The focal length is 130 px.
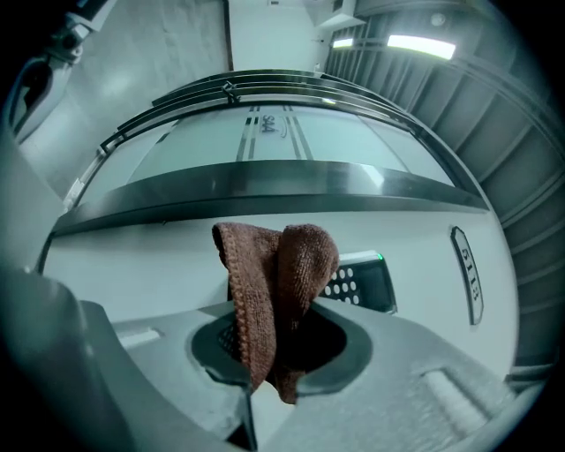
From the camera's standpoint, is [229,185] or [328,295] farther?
[229,185]

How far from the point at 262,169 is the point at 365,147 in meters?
0.486

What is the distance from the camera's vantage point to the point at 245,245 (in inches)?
3.01

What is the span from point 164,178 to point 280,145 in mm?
335

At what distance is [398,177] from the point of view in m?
0.224

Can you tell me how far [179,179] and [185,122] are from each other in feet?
2.413

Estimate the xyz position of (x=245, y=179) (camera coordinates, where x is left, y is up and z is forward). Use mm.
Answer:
(53, 64, 180)

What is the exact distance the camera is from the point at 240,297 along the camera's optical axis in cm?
6.2

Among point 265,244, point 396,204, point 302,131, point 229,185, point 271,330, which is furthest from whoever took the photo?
point 302,131

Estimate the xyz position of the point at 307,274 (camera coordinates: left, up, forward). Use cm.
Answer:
(-1.4, -2.9, 7.3)

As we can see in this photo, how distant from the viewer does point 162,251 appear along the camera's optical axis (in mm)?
151

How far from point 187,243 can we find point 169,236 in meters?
0.038

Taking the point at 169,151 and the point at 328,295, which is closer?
the point at 328,295

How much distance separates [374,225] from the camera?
0.673 feet

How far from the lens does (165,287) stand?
0.427 feet

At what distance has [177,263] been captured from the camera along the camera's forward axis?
14.7cm

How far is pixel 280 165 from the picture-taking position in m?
0.200

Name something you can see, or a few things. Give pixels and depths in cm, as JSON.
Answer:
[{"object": "cloth", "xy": [278, 287], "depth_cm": 7.4}]
